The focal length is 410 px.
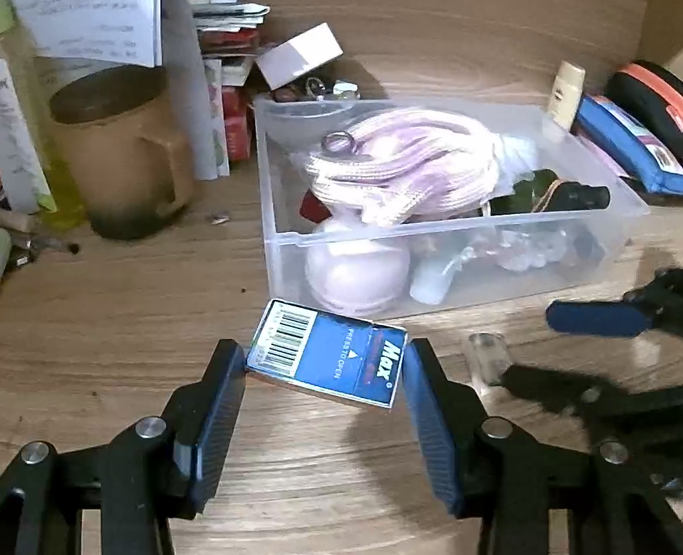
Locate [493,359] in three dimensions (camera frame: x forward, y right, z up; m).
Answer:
(0.226, 0.090, -0.049)

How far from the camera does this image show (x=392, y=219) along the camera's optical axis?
0.188 metres

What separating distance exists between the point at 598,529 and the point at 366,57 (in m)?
0.436

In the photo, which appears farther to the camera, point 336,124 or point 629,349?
point 336,124

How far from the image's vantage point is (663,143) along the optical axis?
338mm

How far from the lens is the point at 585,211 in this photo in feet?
0.685

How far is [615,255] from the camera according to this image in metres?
0.254

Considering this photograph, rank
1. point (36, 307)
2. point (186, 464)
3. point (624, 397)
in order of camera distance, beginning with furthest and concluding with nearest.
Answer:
point (36, 307) → point (624, 397) → point (186, 464)

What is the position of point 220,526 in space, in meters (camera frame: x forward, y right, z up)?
(0.155, -0.053, -0.114)

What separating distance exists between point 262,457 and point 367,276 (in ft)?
0.343

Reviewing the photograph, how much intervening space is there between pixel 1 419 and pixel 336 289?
21.6cm

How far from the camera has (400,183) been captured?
0.643ft

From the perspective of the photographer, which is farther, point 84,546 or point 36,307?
point 36,307

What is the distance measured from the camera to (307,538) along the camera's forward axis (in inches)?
6.08

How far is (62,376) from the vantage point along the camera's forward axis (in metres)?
0.196

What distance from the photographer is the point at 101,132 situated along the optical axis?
209 millimetres

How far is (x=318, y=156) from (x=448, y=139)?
79mm

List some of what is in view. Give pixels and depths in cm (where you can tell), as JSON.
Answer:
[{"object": "yellow bottle", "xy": [26, 104], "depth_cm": 20.4}, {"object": "brown mug", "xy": [119, 153], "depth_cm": 22.4}, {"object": "orange-rimmed case", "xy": [661, 113], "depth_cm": 32.5}, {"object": "clear plastic bin", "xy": [432, 293]}, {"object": "blue pouch", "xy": [634, 147], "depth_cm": 33.4}]
